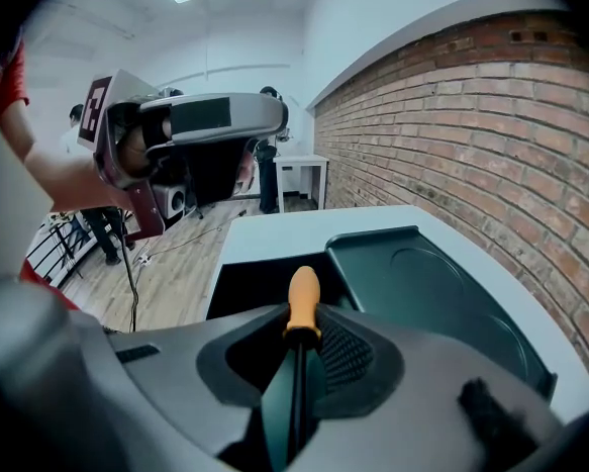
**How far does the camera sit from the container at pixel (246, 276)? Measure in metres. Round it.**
0.16 m.

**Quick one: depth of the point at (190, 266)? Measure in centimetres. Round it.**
122 cm.

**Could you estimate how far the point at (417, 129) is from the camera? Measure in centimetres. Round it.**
45 cm.

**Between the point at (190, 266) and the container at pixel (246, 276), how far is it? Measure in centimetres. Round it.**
139 cm.

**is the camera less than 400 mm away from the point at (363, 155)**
No.

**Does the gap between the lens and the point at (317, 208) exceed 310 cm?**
No.

